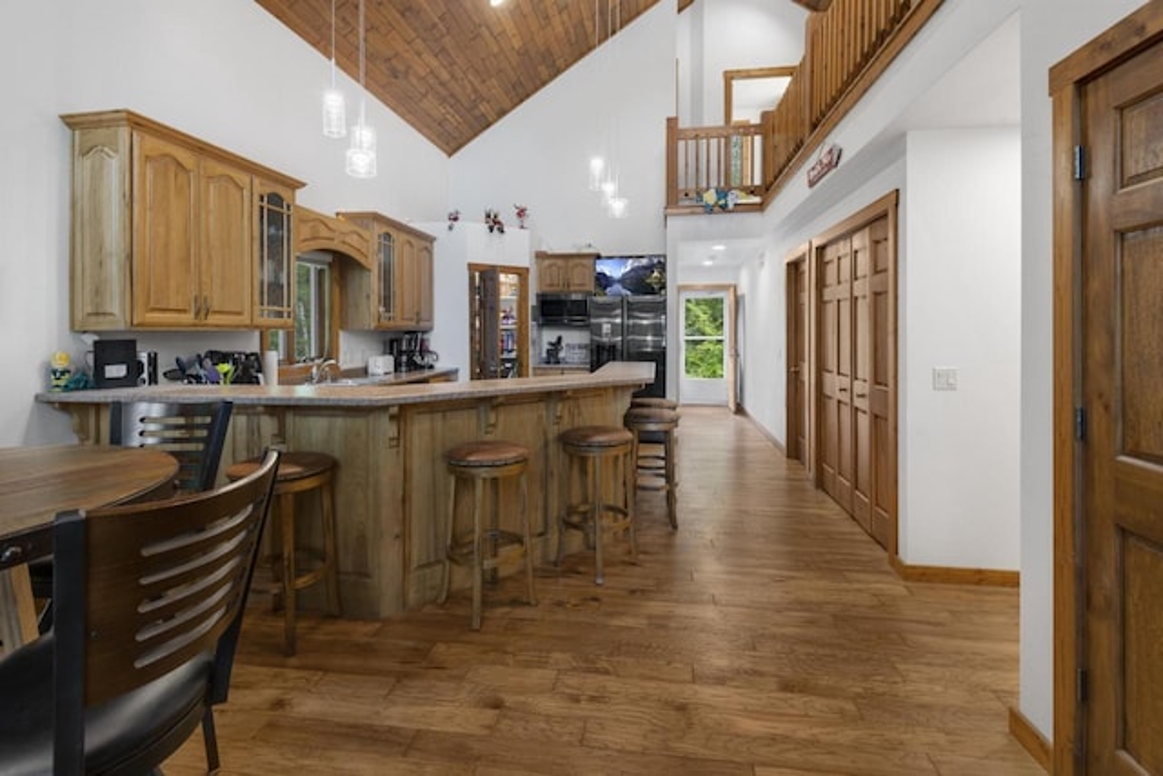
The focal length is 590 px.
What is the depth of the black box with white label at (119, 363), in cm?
317.9
